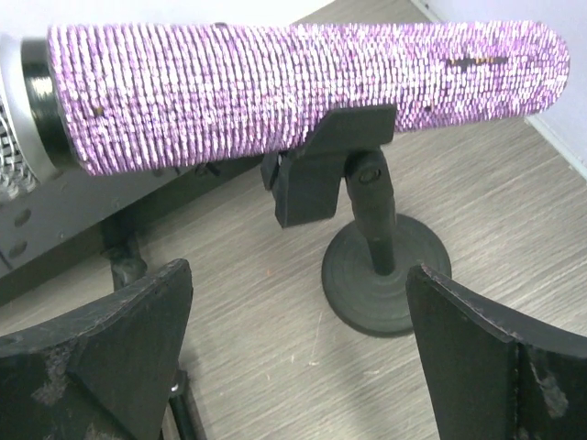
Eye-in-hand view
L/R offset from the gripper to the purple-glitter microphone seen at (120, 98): Left: 44 mm
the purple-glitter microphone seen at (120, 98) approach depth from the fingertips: 7 mm
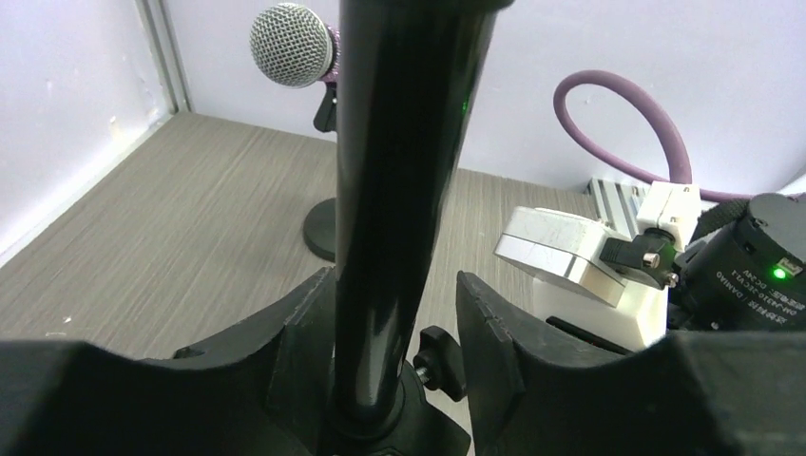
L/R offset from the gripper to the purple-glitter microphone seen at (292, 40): Left: 66 mm
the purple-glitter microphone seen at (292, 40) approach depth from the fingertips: 169 mm
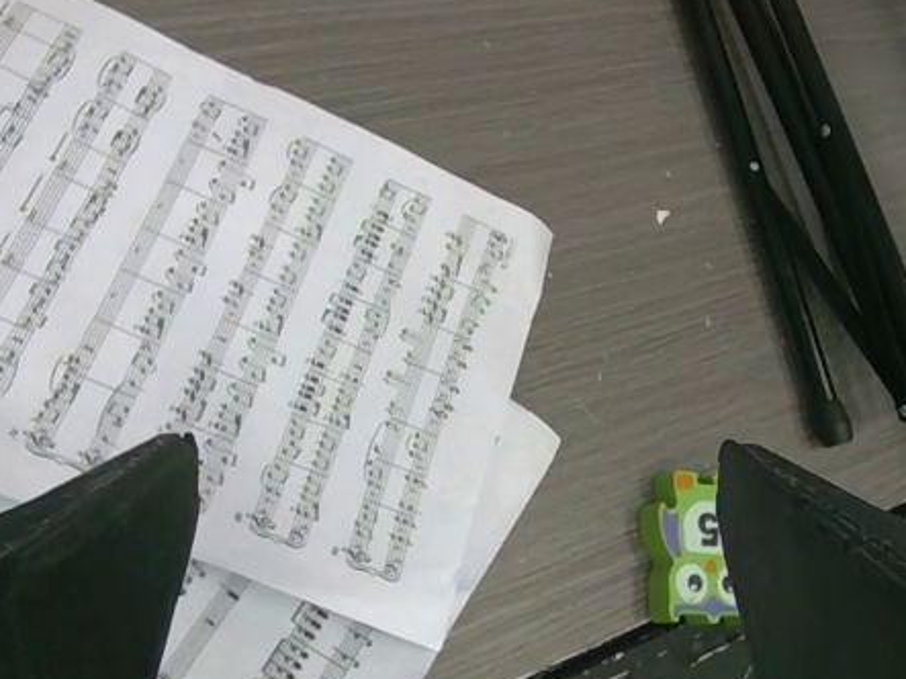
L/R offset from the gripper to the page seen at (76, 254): Left: 155 mm
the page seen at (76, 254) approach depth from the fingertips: 175 mm
